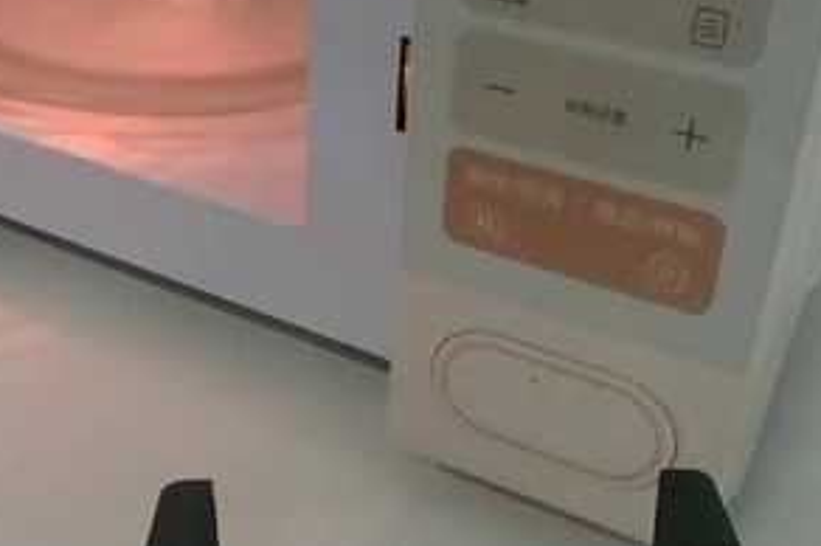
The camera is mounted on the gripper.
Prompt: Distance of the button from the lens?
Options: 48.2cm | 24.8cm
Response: 24.8cm

